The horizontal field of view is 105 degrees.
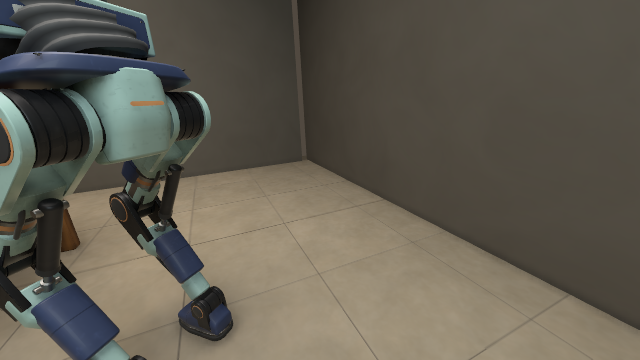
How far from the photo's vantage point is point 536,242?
3.022 ft

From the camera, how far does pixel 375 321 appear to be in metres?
0.785

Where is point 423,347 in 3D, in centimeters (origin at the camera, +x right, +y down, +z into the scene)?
(29.2, 47.3, 69.7)

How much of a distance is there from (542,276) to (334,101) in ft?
5.793

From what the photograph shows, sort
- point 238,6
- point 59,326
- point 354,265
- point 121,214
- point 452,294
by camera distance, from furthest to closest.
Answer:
point 238,6, point 354,265, point 452,294, point 121,214, point 59,326

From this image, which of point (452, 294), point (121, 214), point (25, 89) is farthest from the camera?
point (452, 294)

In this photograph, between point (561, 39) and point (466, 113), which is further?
point (466, 113)

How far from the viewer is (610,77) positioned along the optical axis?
0.689m

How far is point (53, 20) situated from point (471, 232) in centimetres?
144.1

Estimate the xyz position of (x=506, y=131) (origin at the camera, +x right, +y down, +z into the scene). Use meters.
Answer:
(0.719, -0.187, 0.952)

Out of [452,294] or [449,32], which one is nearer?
[452,294]

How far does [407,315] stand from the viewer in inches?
31.57

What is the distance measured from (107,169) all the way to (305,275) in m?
2.243

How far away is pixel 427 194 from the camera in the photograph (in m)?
1.366

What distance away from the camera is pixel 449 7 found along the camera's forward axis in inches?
42.43

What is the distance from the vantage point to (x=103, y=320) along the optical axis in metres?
0.543

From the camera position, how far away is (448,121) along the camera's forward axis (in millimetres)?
1173

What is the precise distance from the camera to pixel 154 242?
0.719 m

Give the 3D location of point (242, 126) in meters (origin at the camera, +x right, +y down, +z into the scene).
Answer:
(-0.808, -0.558, 2.575)

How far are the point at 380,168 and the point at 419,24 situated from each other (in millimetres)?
851

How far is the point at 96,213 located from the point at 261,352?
172.9 cm

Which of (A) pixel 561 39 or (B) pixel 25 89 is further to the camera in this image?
(A) pixel 561 39

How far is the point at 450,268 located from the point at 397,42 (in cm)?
119.7
